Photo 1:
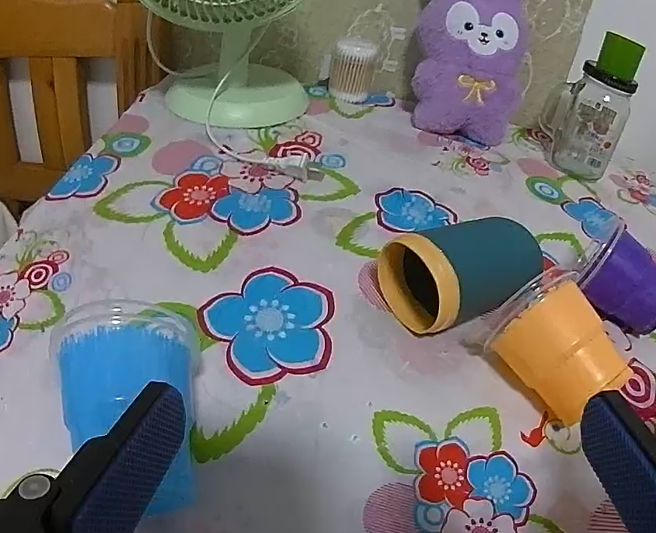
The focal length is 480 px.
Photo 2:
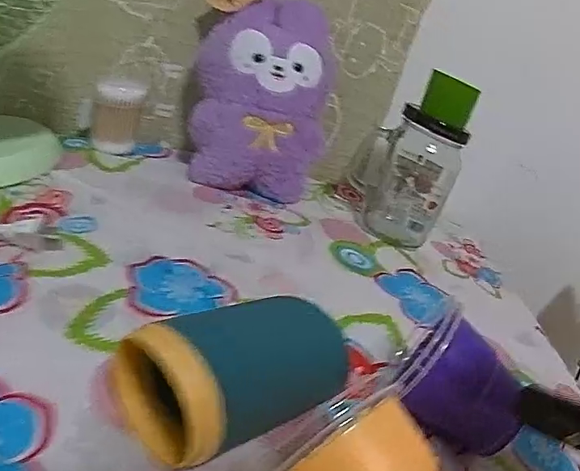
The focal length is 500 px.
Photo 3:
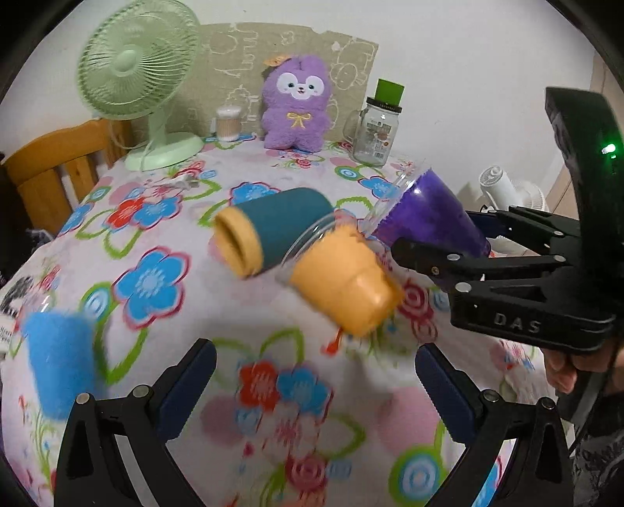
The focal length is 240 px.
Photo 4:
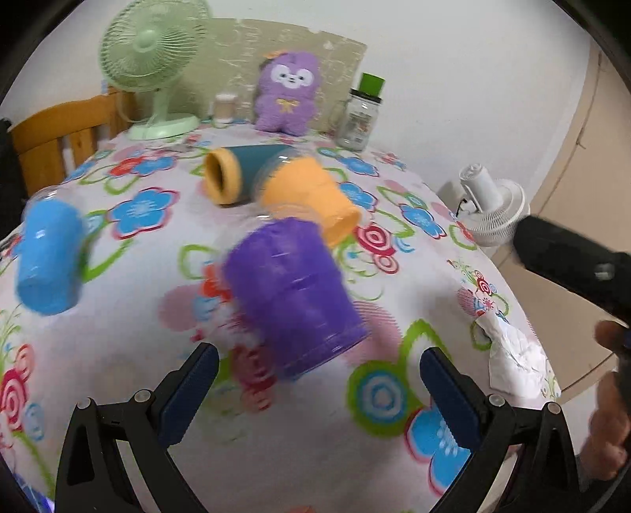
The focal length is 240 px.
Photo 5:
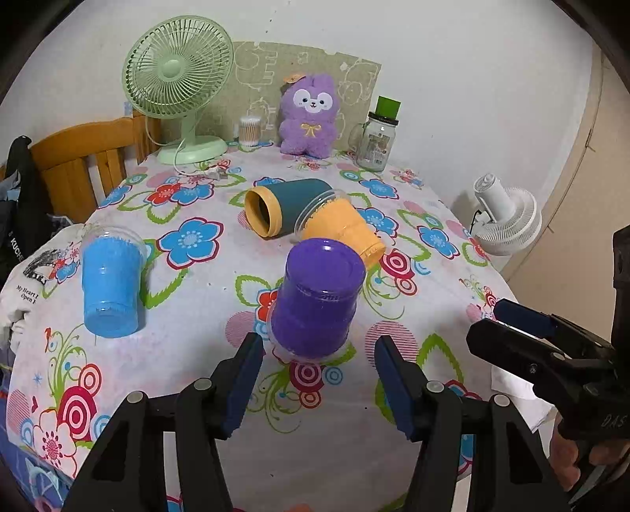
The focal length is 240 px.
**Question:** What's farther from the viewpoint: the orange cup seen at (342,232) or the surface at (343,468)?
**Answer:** the orange cup seen at (342,232)

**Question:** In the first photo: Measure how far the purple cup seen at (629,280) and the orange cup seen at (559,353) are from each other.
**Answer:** approximately 12.3 cm

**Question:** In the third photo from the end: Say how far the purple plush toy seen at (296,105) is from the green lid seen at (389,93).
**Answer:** approximately 18.0 cm

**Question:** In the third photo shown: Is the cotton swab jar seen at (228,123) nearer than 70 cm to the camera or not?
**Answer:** yes

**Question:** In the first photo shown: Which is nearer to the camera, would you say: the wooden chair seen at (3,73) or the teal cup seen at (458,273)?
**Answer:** the teal cup

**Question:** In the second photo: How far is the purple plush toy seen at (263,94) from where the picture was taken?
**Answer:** approximately 47.1 cm

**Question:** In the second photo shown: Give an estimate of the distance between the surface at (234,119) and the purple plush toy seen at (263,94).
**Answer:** approximately 3.7 cm

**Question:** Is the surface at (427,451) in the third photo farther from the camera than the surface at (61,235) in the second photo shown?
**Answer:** no

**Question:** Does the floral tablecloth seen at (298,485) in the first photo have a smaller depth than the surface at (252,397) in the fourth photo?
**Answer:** no

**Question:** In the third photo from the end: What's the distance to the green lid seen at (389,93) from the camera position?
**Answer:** approximately 34.4 cm

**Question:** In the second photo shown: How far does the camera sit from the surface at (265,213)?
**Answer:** approximately 48.0 cm

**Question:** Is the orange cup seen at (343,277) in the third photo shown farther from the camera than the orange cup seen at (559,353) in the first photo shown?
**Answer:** no

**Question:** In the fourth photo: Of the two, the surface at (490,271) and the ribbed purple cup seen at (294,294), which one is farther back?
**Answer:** the surface at (490,271)

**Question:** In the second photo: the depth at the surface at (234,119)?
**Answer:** approximately 47.4 cm

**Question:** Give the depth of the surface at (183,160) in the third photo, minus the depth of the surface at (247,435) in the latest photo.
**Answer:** 22.5 cm

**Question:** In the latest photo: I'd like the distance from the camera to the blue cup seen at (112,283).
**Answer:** approximately 14.5 cm

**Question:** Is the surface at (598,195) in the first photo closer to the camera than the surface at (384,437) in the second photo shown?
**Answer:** no

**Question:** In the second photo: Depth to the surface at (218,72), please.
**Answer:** approximately 47.4 cm

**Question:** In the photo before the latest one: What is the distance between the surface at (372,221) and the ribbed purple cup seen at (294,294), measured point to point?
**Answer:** approximately 20.7 cm

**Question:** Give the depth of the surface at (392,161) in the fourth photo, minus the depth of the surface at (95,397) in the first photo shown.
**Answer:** 35.3 cm

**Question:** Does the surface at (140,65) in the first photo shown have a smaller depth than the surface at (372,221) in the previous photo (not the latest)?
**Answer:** no

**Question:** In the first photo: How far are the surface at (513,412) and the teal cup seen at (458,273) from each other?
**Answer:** approximately 9.3 cm

